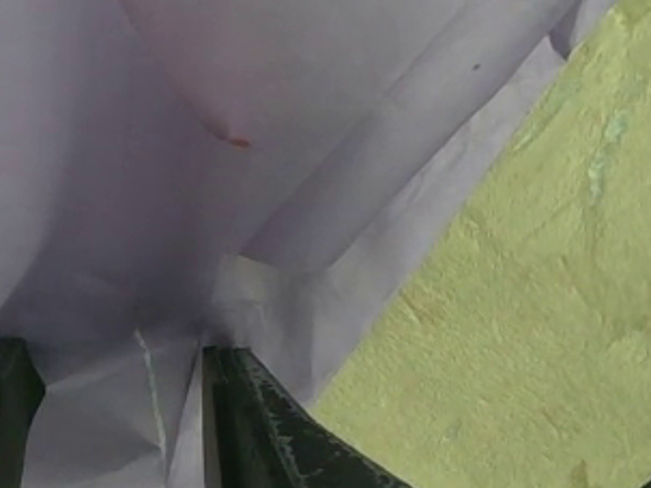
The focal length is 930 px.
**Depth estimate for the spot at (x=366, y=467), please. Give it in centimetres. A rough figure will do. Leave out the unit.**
10

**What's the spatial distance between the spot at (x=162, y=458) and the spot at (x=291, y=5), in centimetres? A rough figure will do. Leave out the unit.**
8

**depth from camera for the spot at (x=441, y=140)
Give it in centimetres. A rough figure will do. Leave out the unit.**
14

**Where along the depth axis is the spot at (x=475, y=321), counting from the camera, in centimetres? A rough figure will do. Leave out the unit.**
16

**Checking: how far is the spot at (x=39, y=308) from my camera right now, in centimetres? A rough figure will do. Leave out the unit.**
14

